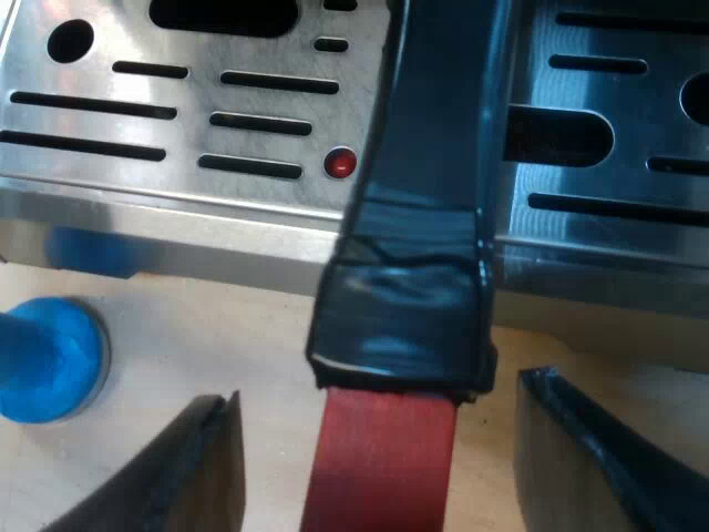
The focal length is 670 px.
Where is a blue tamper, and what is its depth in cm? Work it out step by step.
Pixel: (44, 360)
Opposite edges: (54, 297), (54, 420)
Apparent size = 420 - 297 = 123 px
Physical size ≈ 4.8 cm
Distance from the camera = focal length × physical size / apparent size = 670 × 4.8 / 123 = 26.1 cm
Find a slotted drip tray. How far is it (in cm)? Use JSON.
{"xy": [166, 111], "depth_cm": 23.8}
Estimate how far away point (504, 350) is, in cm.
25.3
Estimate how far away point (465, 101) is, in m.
0.107
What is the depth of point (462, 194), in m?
0.102
